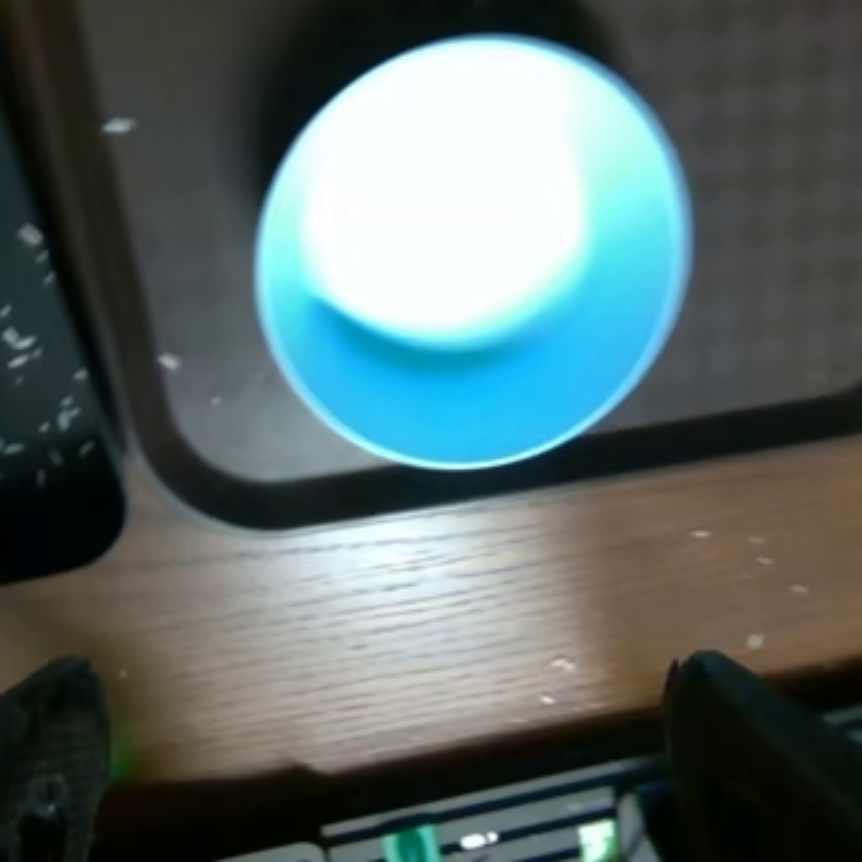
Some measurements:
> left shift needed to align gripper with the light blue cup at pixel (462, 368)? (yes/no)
No.
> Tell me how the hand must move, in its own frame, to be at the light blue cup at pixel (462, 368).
2.8 cm right, then 4.0 cm down, then 18.6 cm forward.
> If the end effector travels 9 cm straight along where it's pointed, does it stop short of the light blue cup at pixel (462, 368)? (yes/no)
Yes.
